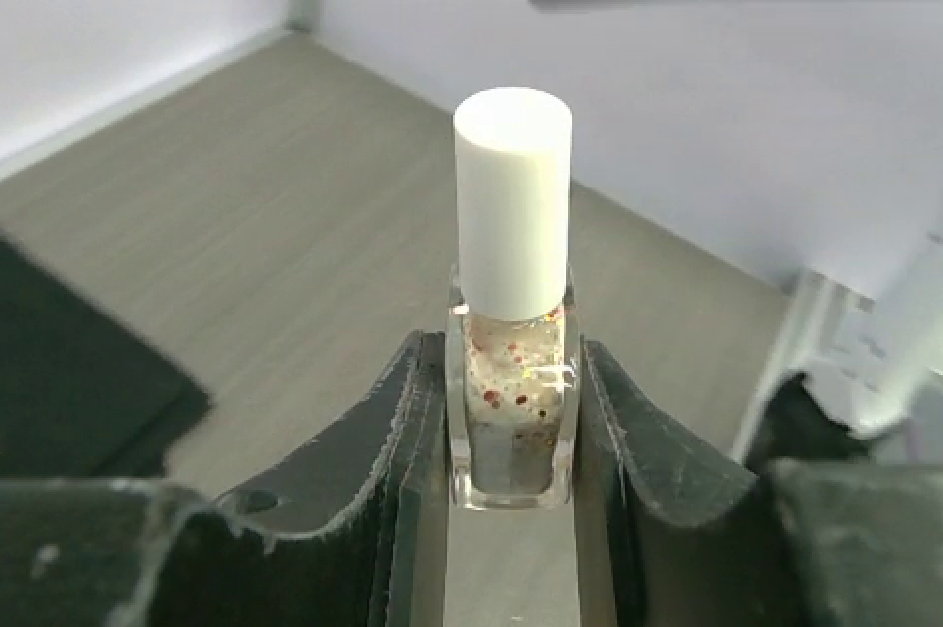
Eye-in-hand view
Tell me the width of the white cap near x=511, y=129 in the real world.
approximately 1.5 cm
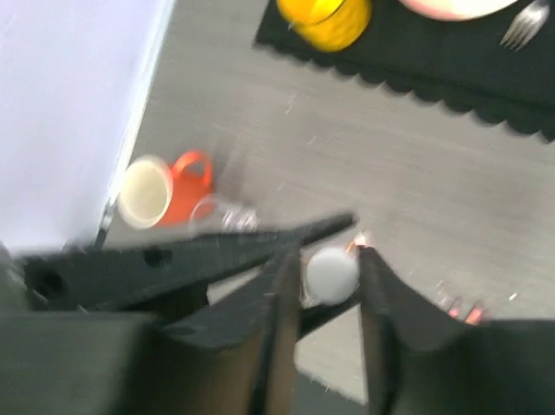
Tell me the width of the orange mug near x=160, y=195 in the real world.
approximately 7.8 cm
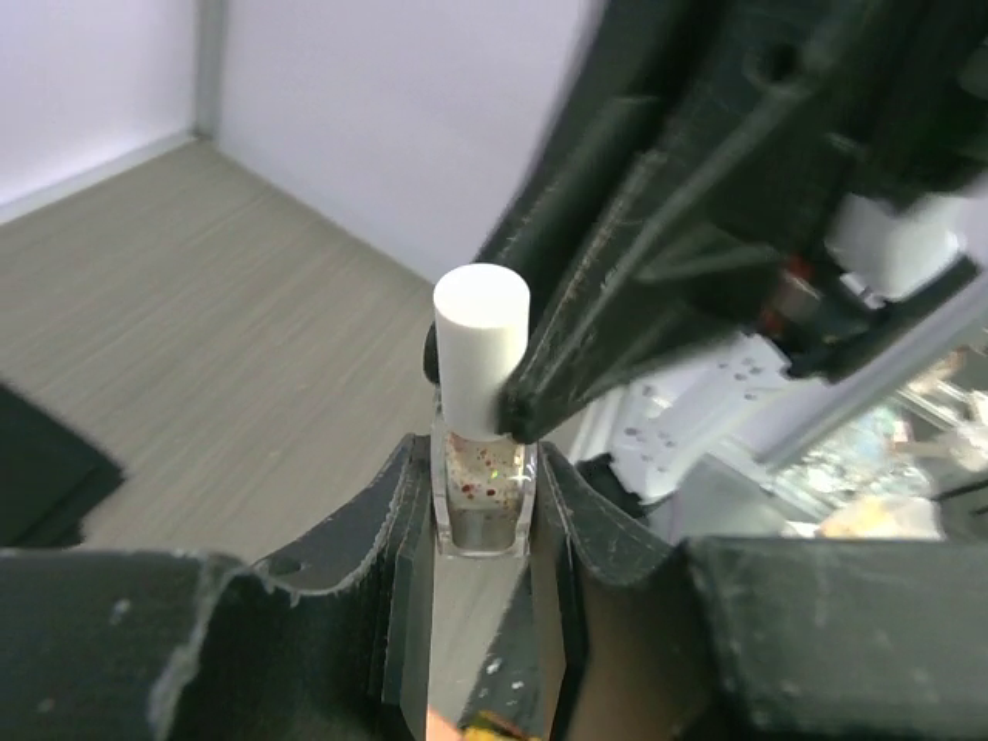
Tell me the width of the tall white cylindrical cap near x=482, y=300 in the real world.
approximately 1.4 cm
